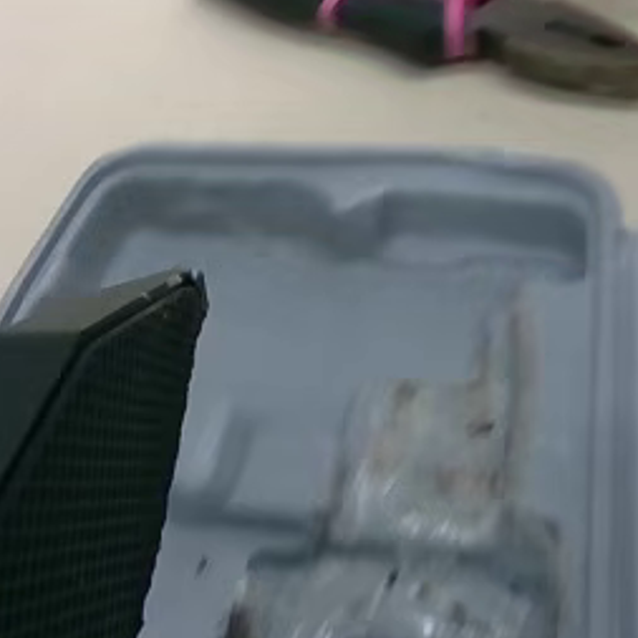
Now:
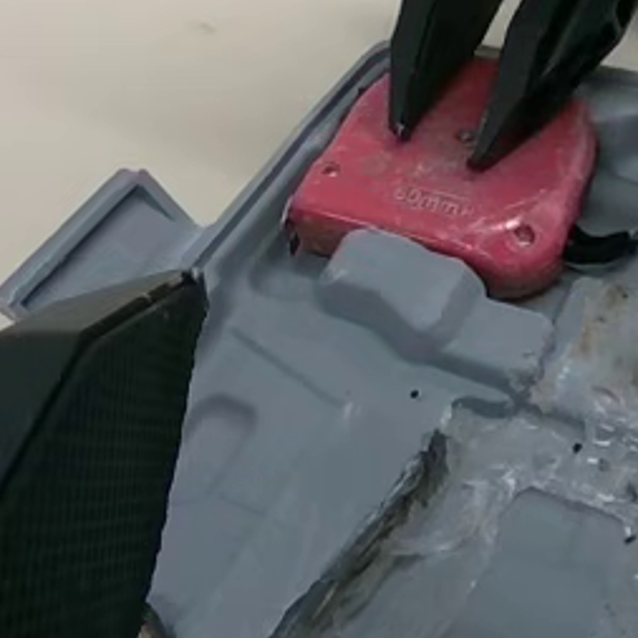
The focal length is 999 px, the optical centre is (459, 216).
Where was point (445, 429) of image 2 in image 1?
[244, 600]
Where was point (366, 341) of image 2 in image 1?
hidden
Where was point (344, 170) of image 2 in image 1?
hidden
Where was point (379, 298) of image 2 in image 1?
hidden
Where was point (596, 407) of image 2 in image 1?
[405, 526]
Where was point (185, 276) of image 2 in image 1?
on the gripper
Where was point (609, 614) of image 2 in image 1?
out of view
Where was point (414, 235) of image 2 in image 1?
hidden
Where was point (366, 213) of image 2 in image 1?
hidden
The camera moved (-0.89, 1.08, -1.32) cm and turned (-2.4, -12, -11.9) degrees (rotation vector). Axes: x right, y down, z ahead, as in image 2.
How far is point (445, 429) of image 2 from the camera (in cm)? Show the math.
Same point in image 1: (244, 600)
Lens distortion: small
Corrected for the turn = (244, 600) rotated by (2.4, 12, 11.9) degrees = (390, 513)
Parallax in y = 513 - 429 = 84 px
Pixels from centre = 513 - 216 = 297 px
Depth = (focal length * move down - pixels from centre * move ahead) / parallax = (999 * 1.08 - 297 * (-1.32)) / 84 = (1078.92 - (-392.04)) / 84 = 1470.96 / 84 = 17.5 cm
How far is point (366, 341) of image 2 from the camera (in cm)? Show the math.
Same point in image 1: hidden, so can't triangulate
Depth ≈ 18.9 cm
